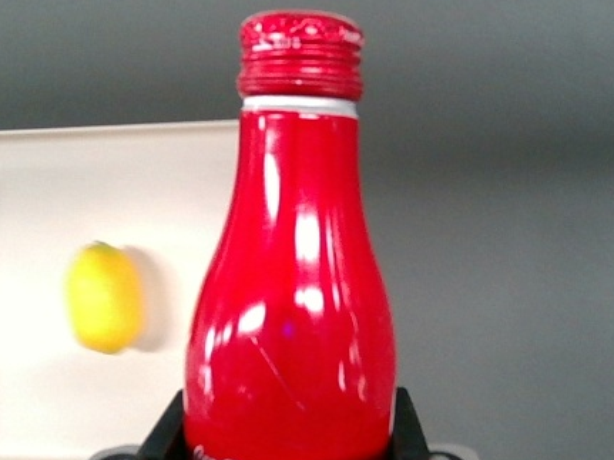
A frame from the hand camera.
How far back from the lens is the bottle seen at (289, 312)? No need to be exact.

about 114 mm

Please report the distance between the lens and the spot at pixel (47, 77). No need to be exact.

about 448 mm

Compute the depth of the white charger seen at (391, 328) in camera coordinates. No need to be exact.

no white charger in this image

